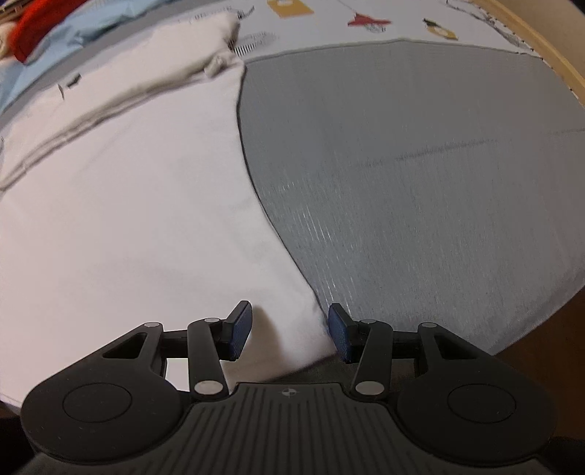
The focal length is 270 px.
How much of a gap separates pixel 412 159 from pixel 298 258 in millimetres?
134

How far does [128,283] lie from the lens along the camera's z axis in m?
0.196

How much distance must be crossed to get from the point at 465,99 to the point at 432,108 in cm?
6.2

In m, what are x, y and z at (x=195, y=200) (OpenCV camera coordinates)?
(-0.079, -0.036, 0.216)

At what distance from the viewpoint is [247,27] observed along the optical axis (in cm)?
32.6

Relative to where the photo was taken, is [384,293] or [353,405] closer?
[353,405]

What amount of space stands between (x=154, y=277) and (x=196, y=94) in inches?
8.14

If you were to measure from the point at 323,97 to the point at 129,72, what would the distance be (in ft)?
0.939

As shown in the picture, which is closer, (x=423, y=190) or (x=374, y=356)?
(x=374, y=356)

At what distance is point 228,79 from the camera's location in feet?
0.885

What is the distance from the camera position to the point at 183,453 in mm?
36

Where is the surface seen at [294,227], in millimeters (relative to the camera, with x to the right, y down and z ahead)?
(3, -13, 203)

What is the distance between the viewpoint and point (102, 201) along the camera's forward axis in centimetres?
22.6

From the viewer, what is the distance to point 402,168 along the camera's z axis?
21.3cm

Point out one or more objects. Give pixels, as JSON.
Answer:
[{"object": "yellow tag", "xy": [288, 7]}, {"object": "red cloth", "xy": [40, 22]}, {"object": "light blue blanket", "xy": [91, 29]}]

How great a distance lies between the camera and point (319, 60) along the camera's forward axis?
0.275 m

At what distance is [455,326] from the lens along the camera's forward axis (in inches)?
6.55
